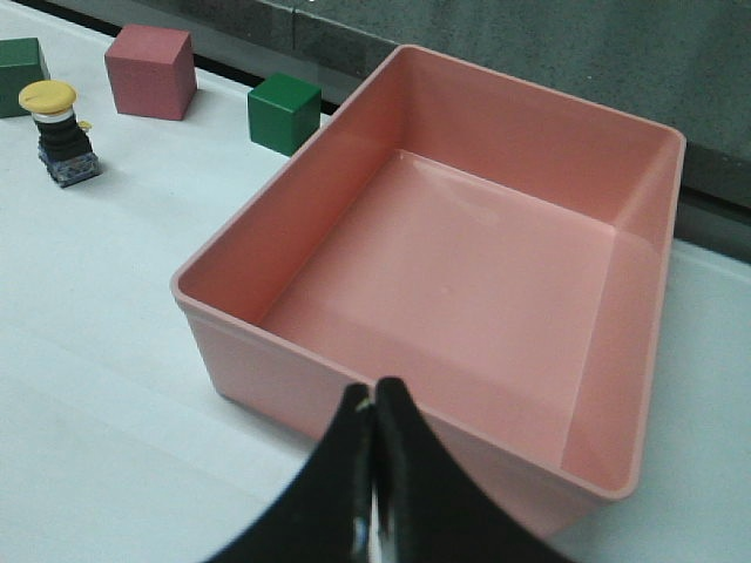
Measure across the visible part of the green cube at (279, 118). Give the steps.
Physical span ≈ 6.6 cm
Opposite edges: (268, 147), (295, 79)
Span in the image = √((295 − 268)² + (147 − 79)²) = 73 px
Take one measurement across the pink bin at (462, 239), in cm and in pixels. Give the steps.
Physical span ≈ 23.8 cm
Opposite edges: (237, 213), (655, 347)
Span in the image = √((655 − 237)² + (347 − 213)²) = 439 px
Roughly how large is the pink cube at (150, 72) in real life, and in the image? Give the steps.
Physical span ≈ 7.9 cm
Opposite edges: (145, 115), (156, 27)
Span in the image = √((156 − 145)² + (115 − 27)²) = 89 px
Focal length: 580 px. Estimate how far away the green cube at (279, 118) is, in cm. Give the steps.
Depth = focal length × physical span / span in the image = 580 × 6.6 / 73 = 52.4 cm
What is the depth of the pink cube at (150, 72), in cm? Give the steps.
Depth = focal length × physical span / span in the image = 580 × 7.9 / 89 = 51.5 cm
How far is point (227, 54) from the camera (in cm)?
59.3
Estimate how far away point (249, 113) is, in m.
0.520
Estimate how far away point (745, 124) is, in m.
0.482
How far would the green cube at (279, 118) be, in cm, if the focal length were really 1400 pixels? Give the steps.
Depth = focal length × physical span / span in the image = 1400 × 6.6 / 73 = 126.6 cm
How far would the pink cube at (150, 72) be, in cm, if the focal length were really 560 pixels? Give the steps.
Depth = focal length × physical span / span in the image = 560 × 7.9 / 89 = 49.7 cm
